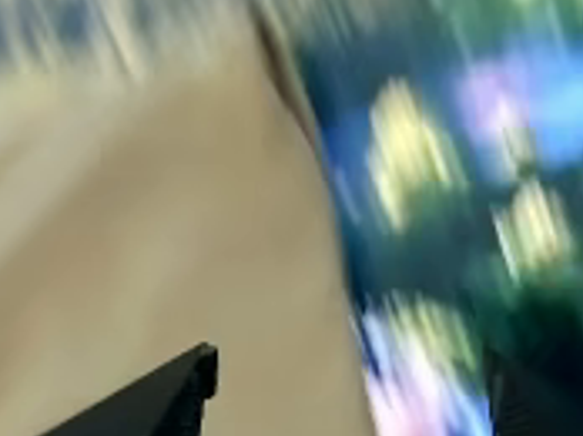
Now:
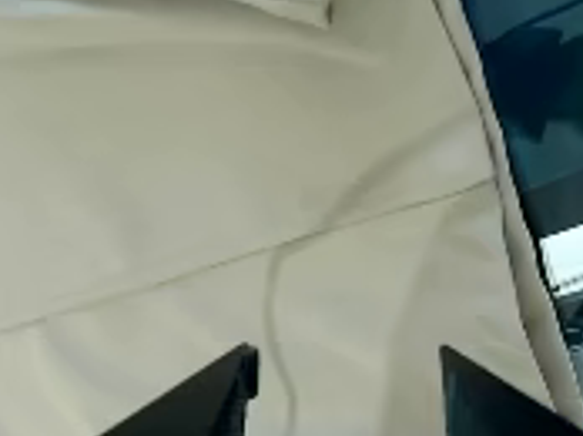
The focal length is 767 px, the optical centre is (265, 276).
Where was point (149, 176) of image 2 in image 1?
out of view
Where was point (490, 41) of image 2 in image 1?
out of view
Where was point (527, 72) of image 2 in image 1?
out of view
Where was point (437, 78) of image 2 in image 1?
out of view
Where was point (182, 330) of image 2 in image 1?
out of view
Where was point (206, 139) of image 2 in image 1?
out of view
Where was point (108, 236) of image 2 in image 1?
out of view
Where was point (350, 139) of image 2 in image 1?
out of view
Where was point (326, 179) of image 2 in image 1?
out of view
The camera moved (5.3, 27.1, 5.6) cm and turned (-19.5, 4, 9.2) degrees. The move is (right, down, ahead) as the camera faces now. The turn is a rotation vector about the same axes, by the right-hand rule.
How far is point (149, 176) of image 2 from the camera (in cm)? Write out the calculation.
In image 1: out of view, so can't triangulate
Estimated depth ~ 32.4 cm
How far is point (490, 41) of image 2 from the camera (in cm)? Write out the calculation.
In image 1: out of view, so can't triangulate
Estimated depth ~ 26.2 cm
